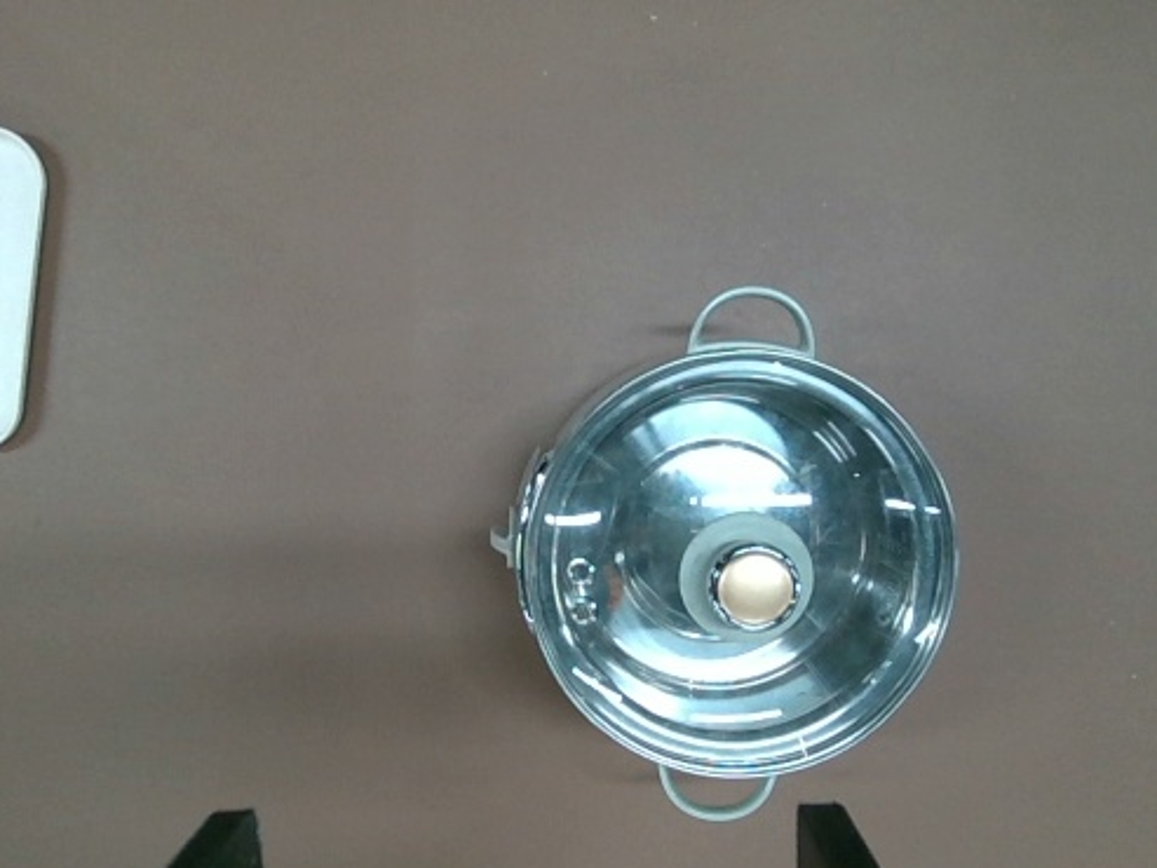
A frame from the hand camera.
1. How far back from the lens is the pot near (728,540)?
About 0.471 m.
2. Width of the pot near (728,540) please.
About 0.241 m.
